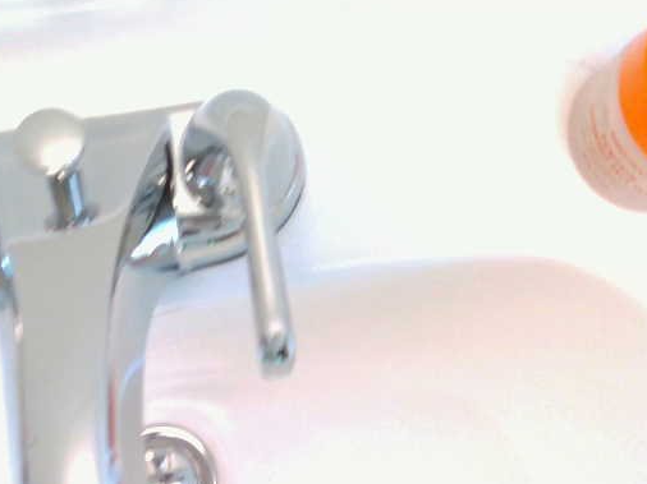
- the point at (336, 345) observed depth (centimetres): 25.9
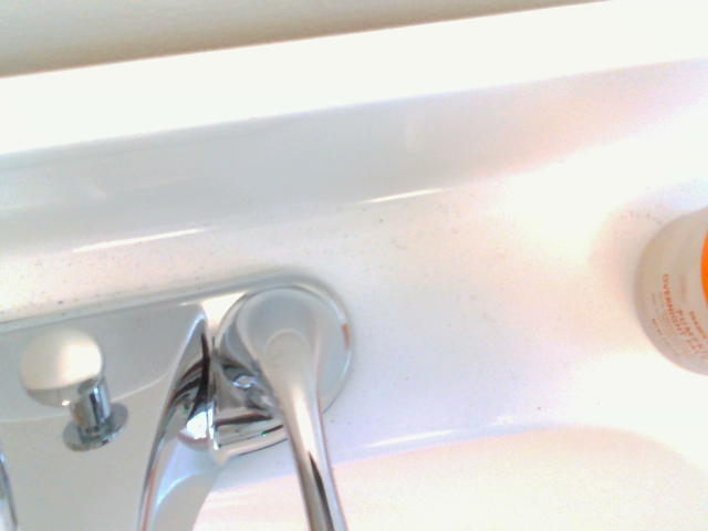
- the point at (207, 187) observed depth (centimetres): 21.4
